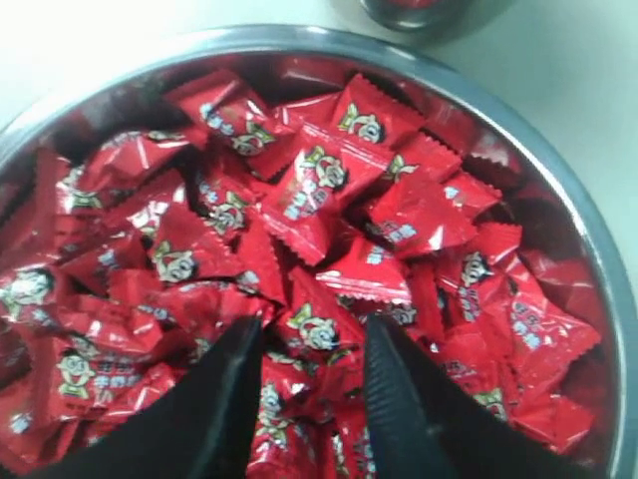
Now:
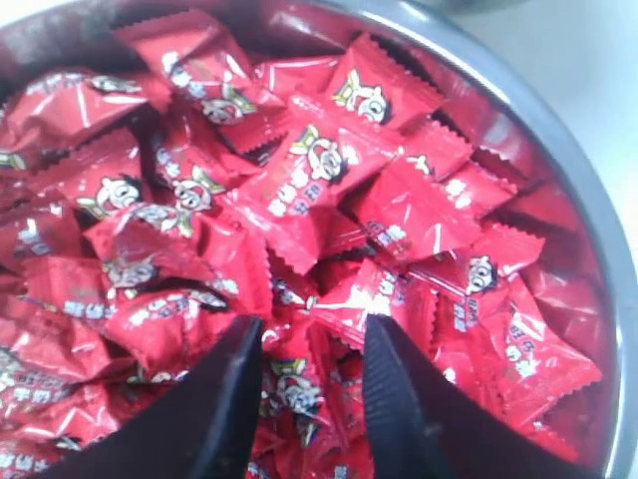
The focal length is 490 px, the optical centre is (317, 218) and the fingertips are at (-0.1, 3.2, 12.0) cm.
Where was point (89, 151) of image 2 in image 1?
[148, 189]
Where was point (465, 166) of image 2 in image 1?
[455, 174]
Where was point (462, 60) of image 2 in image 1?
[442, 87]
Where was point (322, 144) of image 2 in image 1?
[327, 160]
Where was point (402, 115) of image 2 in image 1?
[393, 134]
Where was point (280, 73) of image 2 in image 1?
[292, 112]
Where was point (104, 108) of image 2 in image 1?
[158, 152]
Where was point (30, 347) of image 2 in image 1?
[100, 332]
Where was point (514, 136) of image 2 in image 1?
[500, 144]
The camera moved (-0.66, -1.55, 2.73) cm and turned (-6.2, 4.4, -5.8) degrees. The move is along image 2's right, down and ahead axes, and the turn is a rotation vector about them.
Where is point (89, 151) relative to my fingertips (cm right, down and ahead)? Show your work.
Match in image 1: (148, 189)
Lens distortion: small
Corrected for the turn = (148, 189) rotated by (6.2, -4.4, 5.8) degrees = (109, 114)
Disparity in y = 114 - 151 = -37 px
Pixels from centre = 114 - 218 = -104 px
Depth = (focal length × move down - pixels from centre × move ahead) / disparity = (490 × (-1.55) - (-104) × 2.73) / (-37) = (-759.5 - (-283.92)) / (-37) = -475.58 / (-37) = 12.9 cm
Right of the camera = (x - centre x) × depth / focal length = (89 - 317) × 12.9 / 490 = -6.0 cm
Down from the camera = (y - centre y) × depth / focal length = (151 - 218) × 12.9 / 490 = -1.8 cm
Offset = (right, down, depth) - fingertips = (-6.0, -1.8, 12.9) - (-0.1, 3.2, 12.0) = (-5.9, -5.0, 0.9) cm
Would the fingertips close on that exact spot? no
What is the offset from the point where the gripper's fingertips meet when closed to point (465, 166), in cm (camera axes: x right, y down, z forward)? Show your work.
Match in image 1: (455, 174)
Lens distortion: small
Corrected for the turn = (455, 174) rotated by (6.2, -4.4, 5.8) degrees = (423, 134)
Disparity in x = 423 - 465 = -42 px
Pixels from centre = 423 - 317 = 106 px
Depth = (focal length × move right - pixels from centre × move ahead) / disparity = (490 × (-0.66) - 106 × 2.73) / (-42) = (-323.4 - 289.38) / (-42) = -612.78 / (-42) = 14.6 cm
Right of the camera = (x - centre x) × depth / focal length = (465 - 317) × 14.6 / 490 = 4.4 cm
Down from the camera = (y - centre y) × depth / focal length = (166 - 218) × 14.6 / 490 = -1.5 cm
Offset = (right, down, depth) - fingertips = (4.4, -1.5, 14.6) - (-0.1, 3.2, 12.0) = (4.5, -4.7, 2.6) cm
Would the fingertips close on that exact spot? no
